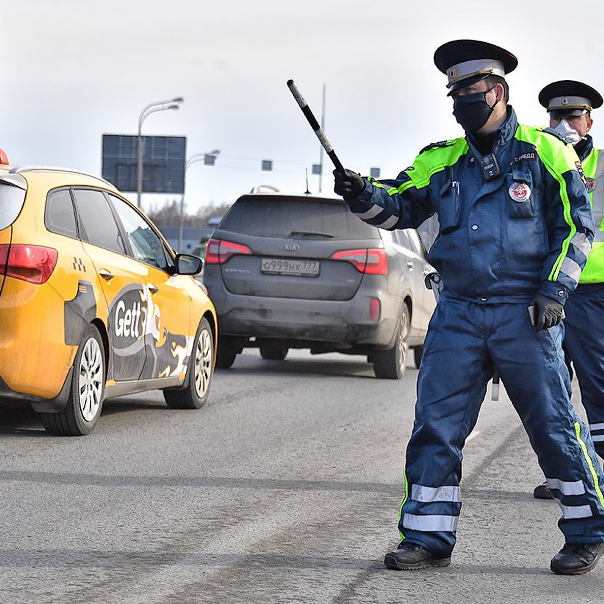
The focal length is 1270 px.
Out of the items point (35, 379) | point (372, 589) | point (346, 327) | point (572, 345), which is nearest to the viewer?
point (372, 589)

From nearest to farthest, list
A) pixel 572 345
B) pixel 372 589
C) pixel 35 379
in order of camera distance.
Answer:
1. pixel 372 589
2. pixel 572 345
3. pixel 35 379

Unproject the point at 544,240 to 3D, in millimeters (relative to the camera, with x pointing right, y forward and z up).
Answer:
(957, 5020, 243)

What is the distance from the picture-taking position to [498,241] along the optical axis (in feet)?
16.2

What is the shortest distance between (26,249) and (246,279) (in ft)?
18.3

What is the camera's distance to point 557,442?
4907mm

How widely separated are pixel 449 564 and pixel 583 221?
4.76 ft

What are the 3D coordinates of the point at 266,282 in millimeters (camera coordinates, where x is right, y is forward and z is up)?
(-359, 12828, 200)

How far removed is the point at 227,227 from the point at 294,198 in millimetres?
750

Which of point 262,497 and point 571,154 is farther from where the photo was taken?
point 262,497

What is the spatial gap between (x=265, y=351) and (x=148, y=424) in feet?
22.8

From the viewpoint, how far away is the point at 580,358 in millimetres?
6259

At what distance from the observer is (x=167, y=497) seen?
20.6 feet

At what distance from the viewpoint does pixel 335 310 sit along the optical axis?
12649 millimetres

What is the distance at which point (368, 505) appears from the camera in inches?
247

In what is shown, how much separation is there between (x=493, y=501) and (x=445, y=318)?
1.75 meters

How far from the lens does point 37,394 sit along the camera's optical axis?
752 centimetres

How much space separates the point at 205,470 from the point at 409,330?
7.02 metres

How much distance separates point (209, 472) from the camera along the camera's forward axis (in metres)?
7.07

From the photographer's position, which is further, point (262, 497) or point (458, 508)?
point (262, 497)

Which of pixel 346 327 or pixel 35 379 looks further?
pixel 346 327

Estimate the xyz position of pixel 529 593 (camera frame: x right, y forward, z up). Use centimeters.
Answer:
(83, 463, -106)

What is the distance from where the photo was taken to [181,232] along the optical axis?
235 ft
